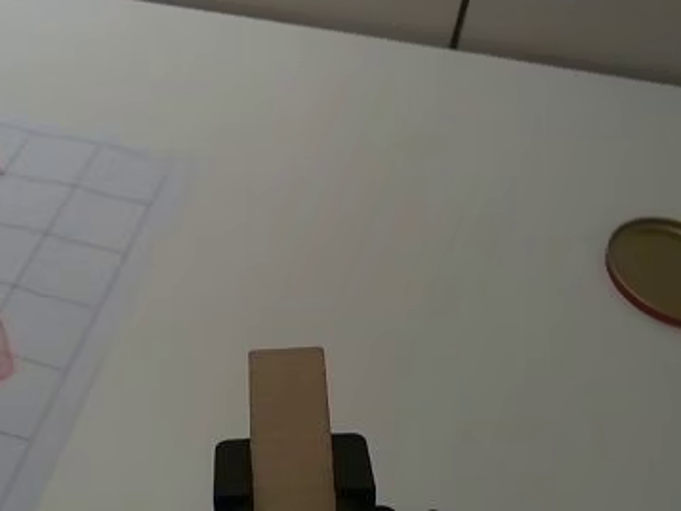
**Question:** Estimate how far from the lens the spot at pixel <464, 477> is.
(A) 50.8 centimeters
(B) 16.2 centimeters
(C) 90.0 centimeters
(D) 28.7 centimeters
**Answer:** (D) 28.7 centimeters

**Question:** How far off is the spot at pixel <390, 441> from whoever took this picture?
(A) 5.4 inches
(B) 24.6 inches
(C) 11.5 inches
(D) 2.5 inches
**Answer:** (C) 11.5 inches

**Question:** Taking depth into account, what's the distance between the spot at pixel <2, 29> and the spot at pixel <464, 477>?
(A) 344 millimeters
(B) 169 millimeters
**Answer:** (A) 344 millimeters

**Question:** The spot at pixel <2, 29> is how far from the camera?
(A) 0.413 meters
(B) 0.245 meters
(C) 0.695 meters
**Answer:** (A) 0.413 meters

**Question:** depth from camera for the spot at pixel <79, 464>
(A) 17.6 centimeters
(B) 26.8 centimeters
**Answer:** (B) 26.8 centimeters

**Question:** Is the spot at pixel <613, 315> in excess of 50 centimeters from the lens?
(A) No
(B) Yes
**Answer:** (A) No

